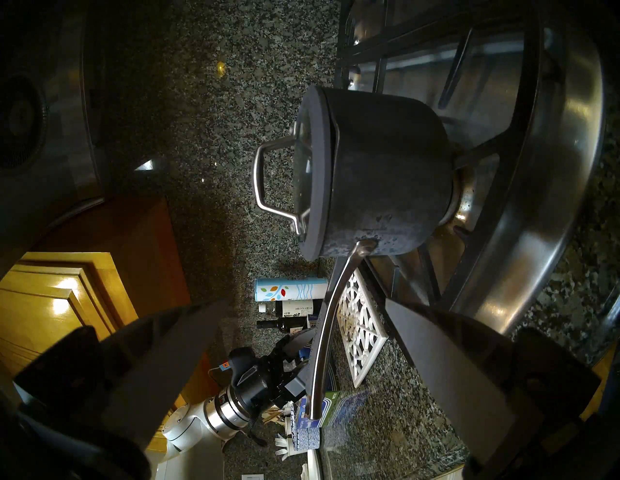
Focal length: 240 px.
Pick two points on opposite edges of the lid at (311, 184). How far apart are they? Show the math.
Real span ~ 12.9 cm
Edge pixels: (311, 260), (313, 85)
Apparent span = sqrt((313 - 311)**2 + (260 - 85)**2) = 175 px
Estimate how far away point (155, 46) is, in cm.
43.0
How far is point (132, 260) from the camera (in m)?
0.452
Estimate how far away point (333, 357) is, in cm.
62.6
